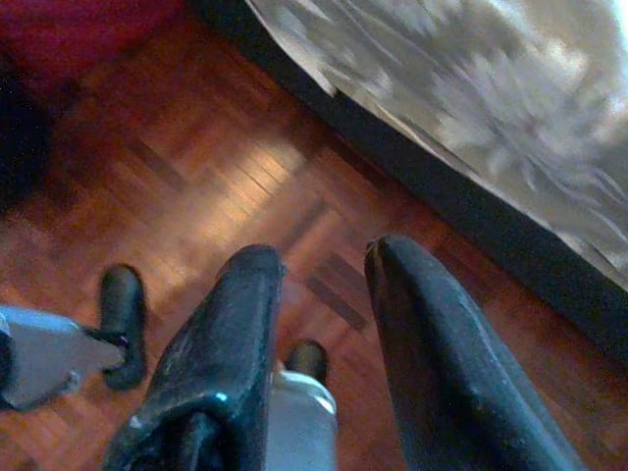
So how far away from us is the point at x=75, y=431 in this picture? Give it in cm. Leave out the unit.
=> 62.5
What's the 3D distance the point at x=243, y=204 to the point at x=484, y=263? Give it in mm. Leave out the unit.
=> 421
